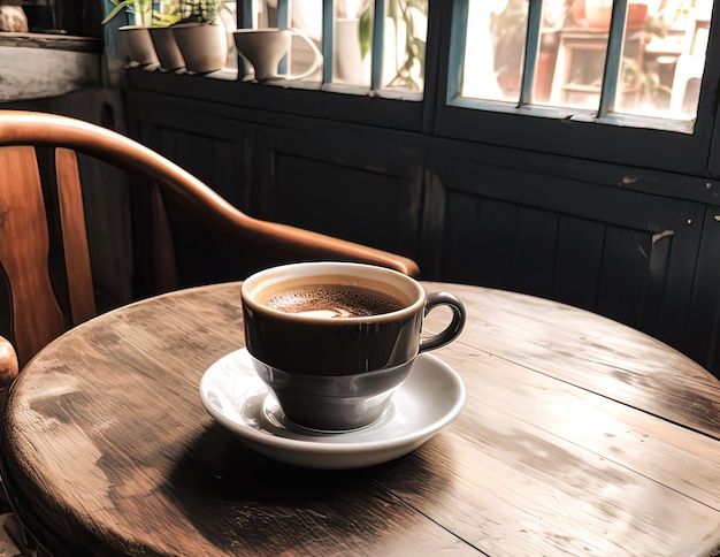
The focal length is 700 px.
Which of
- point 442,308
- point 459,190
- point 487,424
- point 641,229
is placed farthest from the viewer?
point 459,190

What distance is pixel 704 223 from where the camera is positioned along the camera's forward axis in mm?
981

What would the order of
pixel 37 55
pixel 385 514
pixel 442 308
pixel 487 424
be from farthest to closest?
pixel 37 55 → pixel 442 308 → pixel 487 424 → pixel 385 514

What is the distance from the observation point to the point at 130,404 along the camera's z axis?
0.61 metres

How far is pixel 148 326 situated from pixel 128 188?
1419 millimetres

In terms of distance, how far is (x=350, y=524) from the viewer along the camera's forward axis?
461mm

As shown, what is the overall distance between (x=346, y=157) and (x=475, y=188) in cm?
32

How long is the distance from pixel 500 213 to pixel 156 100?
1098 mm

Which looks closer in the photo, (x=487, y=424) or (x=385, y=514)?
(x=385, y=514)

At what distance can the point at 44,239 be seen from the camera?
1.11 metres

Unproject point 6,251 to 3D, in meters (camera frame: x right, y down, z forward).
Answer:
(-0.54, -0.04, 1.07)

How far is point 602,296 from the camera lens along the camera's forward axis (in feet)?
3.69

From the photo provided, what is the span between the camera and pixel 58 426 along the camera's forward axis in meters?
0.57

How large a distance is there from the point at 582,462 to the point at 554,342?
252 millimetres

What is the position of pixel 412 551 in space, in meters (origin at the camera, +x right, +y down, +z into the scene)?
(0.03, 0.17, 0.44)

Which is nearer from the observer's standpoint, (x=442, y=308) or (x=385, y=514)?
(x=385, y=514)

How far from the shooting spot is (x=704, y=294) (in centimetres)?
100

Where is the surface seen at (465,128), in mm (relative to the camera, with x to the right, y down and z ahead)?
(182, -259, 1214)

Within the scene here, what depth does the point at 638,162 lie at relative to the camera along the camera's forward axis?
3.34 ft

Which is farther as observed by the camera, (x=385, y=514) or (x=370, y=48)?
(x=370, y=48)

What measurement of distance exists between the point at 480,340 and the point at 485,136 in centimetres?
52

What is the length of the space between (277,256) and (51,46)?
3.81 feet

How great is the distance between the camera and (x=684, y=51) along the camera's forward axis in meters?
1.04
